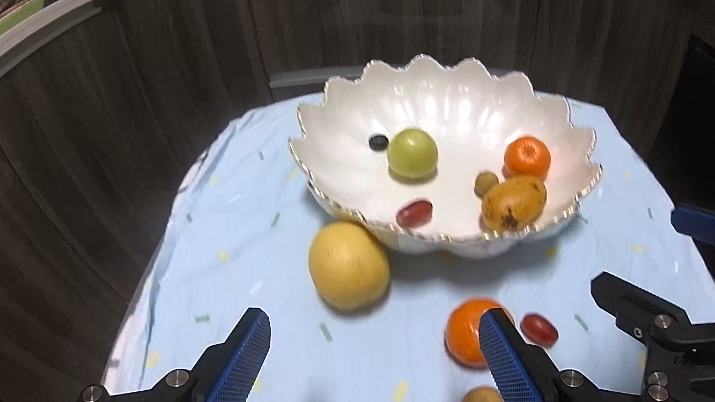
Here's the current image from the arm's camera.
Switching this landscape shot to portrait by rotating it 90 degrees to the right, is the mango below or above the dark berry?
Below.
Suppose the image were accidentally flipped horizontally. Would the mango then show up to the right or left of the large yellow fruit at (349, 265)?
Left.
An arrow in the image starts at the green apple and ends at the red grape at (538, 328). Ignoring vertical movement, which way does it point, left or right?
Right.
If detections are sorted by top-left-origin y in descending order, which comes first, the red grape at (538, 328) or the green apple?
The red grape.
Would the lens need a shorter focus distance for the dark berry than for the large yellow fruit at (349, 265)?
No.
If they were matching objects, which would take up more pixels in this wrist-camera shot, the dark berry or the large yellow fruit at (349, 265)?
The large yellow fruit.
